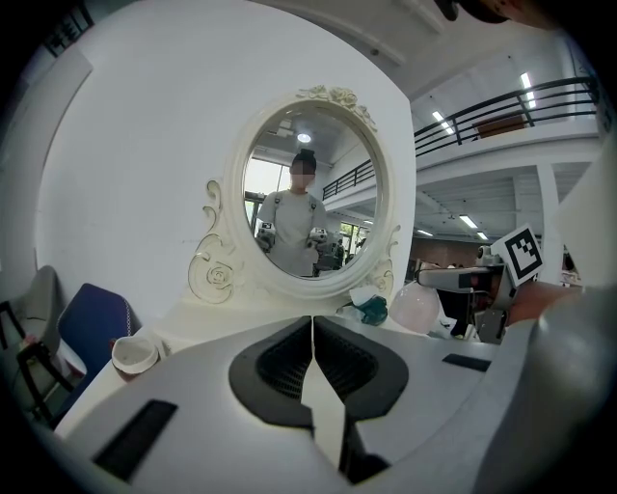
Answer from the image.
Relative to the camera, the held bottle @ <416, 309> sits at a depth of 18 cm.
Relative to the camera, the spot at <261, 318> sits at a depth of 35 cm.
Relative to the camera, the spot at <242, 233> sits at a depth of 33 cm.
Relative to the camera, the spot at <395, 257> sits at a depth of 50 cm.
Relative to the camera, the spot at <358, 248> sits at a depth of 48 cm.
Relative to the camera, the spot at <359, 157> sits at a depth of 46 cm.
